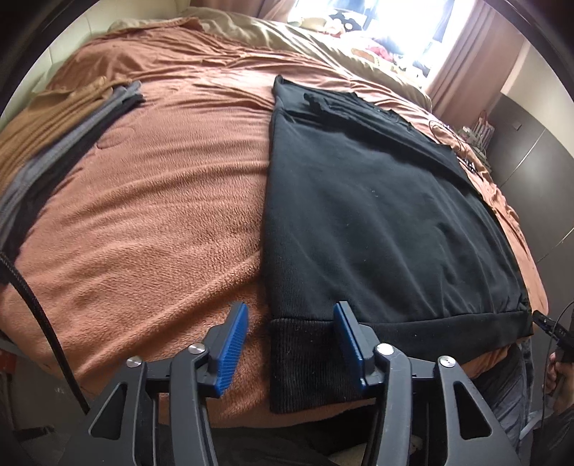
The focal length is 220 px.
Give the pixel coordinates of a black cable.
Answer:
(36, 305)

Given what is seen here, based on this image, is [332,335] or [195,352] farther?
[332,335]

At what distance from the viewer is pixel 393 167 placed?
292mm

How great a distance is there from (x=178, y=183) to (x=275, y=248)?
0.111 metres

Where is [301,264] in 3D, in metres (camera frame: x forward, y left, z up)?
(0.142, -0.009, -0.010)

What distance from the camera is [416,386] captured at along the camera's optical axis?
0.200ft

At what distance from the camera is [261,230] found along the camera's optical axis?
0.167m

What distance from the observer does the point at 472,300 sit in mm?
183

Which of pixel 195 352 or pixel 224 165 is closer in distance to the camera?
pixel 195 352

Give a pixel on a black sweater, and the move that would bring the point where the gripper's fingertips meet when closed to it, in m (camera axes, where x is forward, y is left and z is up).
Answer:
(377, 222), offset (0.069, -0.085, 0.059)

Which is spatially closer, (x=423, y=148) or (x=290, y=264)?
(x=290, y=264)

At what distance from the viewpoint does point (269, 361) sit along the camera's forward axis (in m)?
0.115

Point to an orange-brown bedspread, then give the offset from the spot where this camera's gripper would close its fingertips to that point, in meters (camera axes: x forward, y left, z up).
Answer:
(161, 215), offset (0.019, 0.097, 0.060)

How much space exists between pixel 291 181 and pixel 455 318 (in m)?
0.204

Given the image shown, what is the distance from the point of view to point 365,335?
0.087 meters

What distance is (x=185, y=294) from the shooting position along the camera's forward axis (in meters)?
0.122

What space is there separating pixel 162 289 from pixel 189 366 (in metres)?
0.071

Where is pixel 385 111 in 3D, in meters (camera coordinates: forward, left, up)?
(0.559, -0.310, 0.438)

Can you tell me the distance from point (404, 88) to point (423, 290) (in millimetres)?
1310

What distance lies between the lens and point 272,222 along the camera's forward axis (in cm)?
15.8
